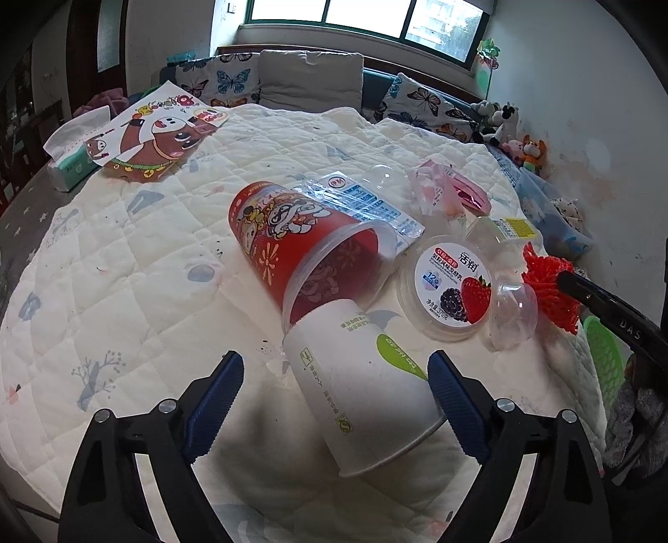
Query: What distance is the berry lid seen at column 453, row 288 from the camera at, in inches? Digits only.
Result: 8
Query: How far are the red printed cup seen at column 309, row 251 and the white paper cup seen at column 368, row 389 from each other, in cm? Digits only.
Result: 7
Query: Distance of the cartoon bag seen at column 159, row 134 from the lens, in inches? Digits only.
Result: 12
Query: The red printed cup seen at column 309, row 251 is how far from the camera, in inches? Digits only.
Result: 5
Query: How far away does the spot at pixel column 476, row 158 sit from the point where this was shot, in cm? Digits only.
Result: 49
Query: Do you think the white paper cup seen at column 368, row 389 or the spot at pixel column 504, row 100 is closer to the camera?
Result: white paper cup seen at column 368, row 389
